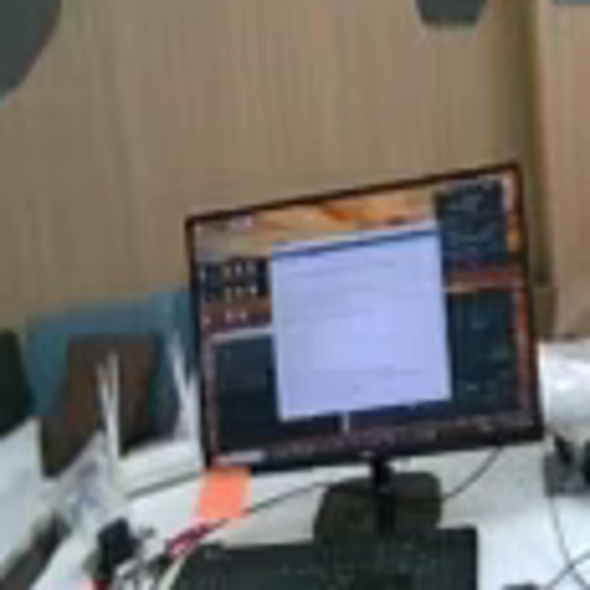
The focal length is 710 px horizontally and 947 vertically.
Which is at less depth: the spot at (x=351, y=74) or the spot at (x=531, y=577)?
the spot at (x=531, y=577)
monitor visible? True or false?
true
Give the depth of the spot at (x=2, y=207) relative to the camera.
9.3 ft
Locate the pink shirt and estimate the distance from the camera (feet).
I'd need a view that shows the pink shirt, and this one doesn't.
